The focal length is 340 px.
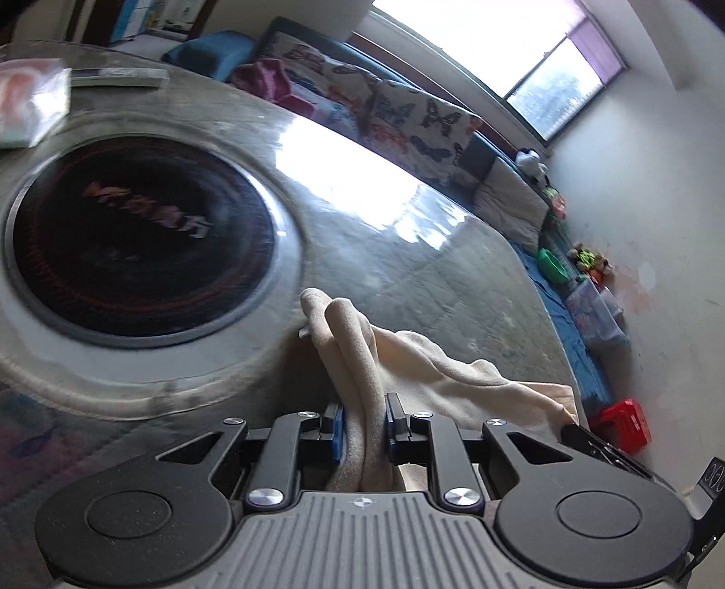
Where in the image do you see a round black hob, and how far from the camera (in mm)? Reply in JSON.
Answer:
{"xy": [135, 244], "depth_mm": 191}

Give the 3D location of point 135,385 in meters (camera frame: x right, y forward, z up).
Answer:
(-0.120, 0.145, -0.035)

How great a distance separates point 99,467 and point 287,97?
4.701 feet

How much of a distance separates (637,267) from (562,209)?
2.643 feet

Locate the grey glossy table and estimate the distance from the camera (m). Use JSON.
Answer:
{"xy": [408, 253], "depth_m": 0.383}

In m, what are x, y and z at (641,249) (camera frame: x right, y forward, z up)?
(1.905, 1.696, 0.473)

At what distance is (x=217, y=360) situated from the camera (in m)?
0.184

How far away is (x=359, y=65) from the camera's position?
1.414 m

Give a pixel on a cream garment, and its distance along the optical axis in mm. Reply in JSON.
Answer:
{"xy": [434, 367], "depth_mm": 209}

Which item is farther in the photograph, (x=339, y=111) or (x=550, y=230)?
(x=550, y=230)

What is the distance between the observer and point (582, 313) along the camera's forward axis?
1.769 meters

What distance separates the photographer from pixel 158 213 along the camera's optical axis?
216mm

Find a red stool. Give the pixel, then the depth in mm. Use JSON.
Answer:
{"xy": [627, 423], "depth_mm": 1283}

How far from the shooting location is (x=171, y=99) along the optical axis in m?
0.304

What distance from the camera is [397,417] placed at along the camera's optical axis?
115 millimetres

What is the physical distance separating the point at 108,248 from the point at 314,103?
4.724ft

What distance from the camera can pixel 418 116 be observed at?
157.2 cm

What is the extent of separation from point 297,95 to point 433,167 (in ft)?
2.830

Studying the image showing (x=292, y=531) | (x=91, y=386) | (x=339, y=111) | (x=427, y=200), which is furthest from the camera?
(x=339, y=111)

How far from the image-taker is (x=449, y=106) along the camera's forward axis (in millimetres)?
1563

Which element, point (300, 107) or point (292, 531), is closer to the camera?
point (292, 531)
